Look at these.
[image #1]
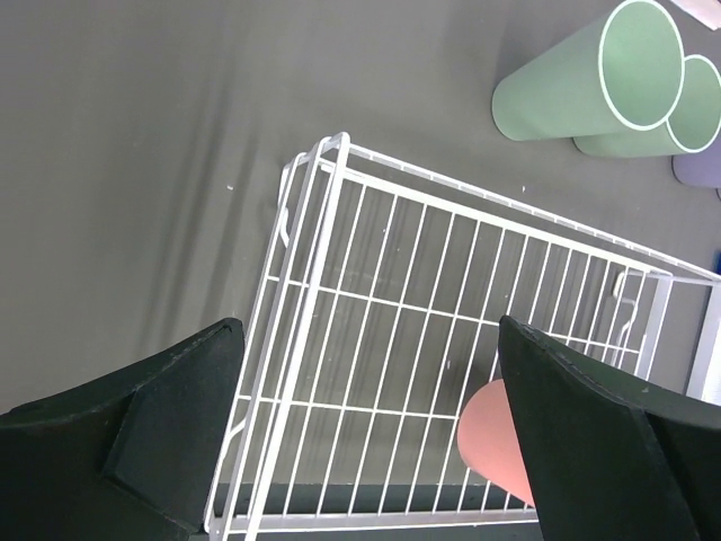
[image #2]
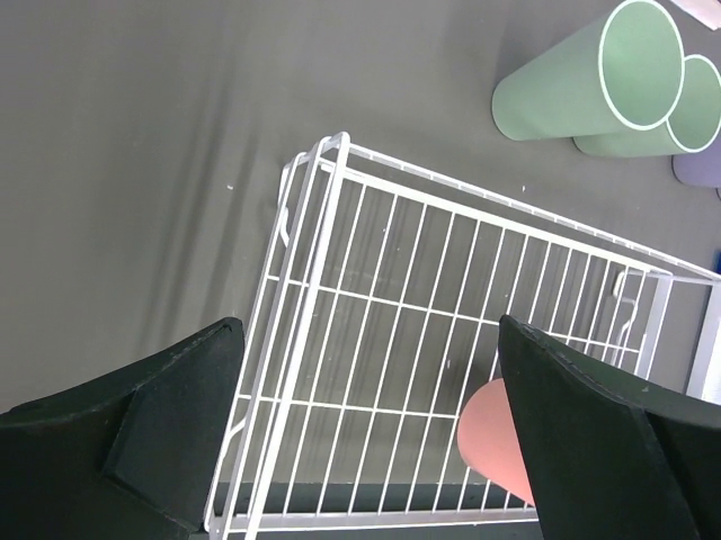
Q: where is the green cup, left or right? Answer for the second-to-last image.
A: right
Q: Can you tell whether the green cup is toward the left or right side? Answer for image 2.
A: right
